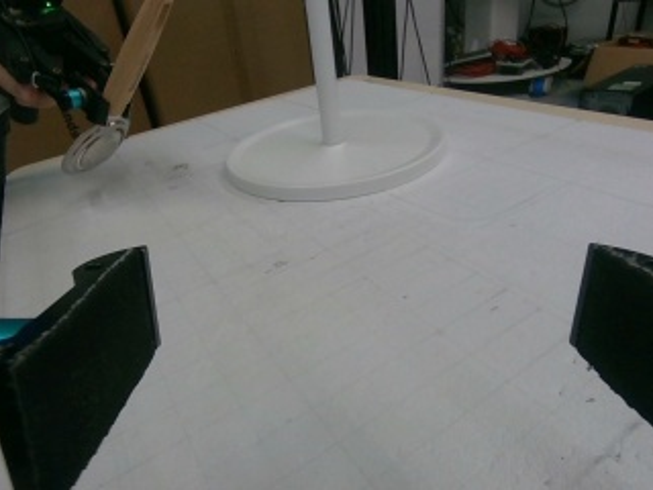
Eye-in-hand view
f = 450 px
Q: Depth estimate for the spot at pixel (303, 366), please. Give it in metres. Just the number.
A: 0.200
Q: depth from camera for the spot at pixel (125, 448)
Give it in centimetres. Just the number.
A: 17.3
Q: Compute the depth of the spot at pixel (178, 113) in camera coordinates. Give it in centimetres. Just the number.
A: 173.2
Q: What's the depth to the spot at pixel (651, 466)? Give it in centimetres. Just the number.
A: 14.5
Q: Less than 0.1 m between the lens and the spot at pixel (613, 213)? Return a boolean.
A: false
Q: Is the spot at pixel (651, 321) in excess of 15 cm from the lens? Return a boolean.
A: false
